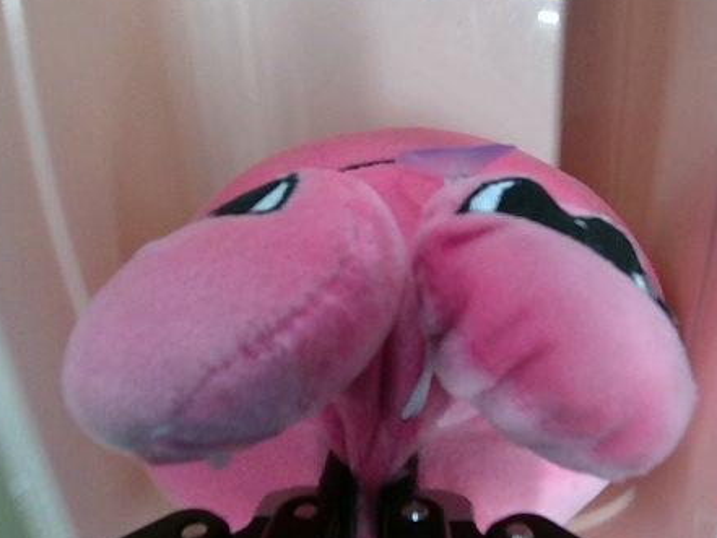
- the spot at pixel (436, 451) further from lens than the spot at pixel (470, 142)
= No
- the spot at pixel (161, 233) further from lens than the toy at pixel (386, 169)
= Yes
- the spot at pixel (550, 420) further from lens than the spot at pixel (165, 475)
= No
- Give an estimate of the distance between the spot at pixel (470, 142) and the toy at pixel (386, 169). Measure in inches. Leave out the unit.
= 1.6
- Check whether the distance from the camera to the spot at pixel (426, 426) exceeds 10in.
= No
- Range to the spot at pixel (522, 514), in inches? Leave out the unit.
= 4.5
